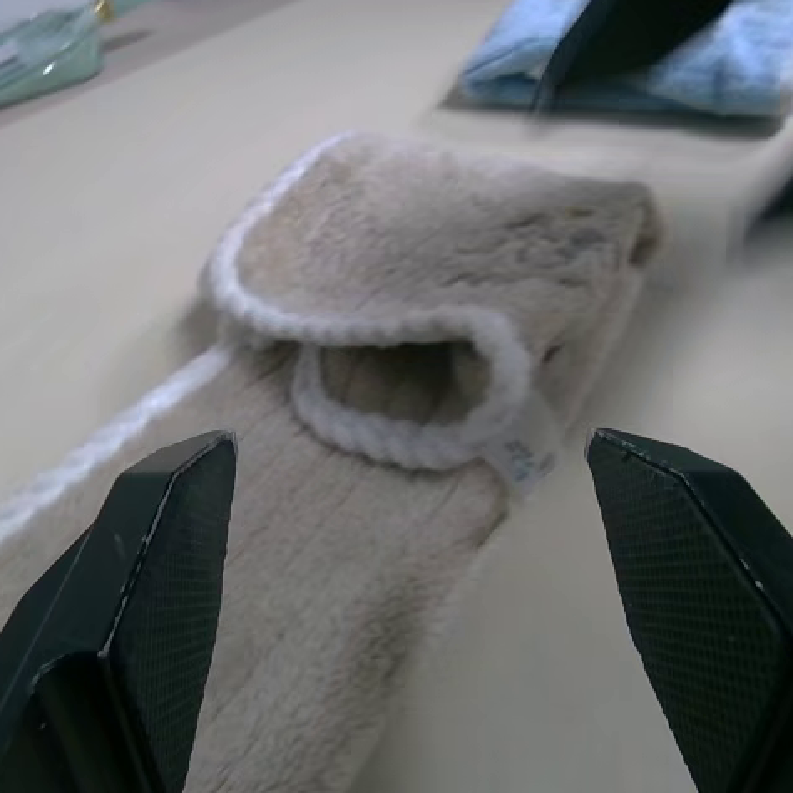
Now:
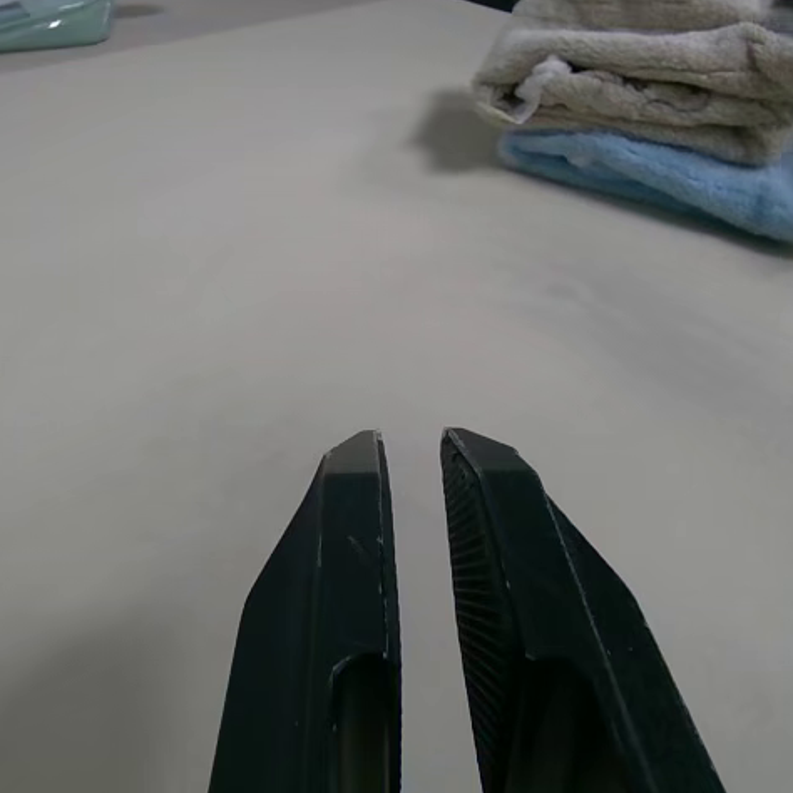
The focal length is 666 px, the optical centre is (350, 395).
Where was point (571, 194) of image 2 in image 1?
[534, 118]
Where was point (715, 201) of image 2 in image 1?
[677, 92]
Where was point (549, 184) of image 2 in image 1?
[512, 113]
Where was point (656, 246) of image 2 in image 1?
[619, 149]
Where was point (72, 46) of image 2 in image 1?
[70, 85]
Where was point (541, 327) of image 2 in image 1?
hidden
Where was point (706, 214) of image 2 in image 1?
[675, 108]
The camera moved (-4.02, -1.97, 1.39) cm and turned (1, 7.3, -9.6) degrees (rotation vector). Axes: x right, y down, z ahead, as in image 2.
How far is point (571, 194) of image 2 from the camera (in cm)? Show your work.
Match in image 1: (534, 118)
Lens distortion: small
With the camera's turn undone = (534, 118) rotated by (-1, -7.3, 9.6) degrees = (485, 166)
Parallax in x = 485 - 571 = -86 px
Pixels from centre = 485 - 350 = 135 px
Depth = (focal length * move right - pixels from centre * move ahead) / parallax = (666 * (-4.02) - 135 * 1.39) / (-86) = (-2677.32 - 187.65) / (-86) = -2864.97 / (-86) = 33.3 cm
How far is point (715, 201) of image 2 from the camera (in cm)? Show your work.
Match in image 1: (677, 92)
Lens distortion: small
With the camera's turn undone = (677, 92) rotated by (-1, -7.3, 9.6) degrees = (617, 170)
Parallax in x = 617 - 715 = -98 px
Pixels from centre = 617 - 350 = 267 px
Depth = (focal length * move right - pixels from centre * move ahead) / parallax = (666 * (-4.02) - 267 * 1.39) / (-98) = (-2677.32 - 371.13) / (-98) = -3048.45 / (-98) = 31.1 cm
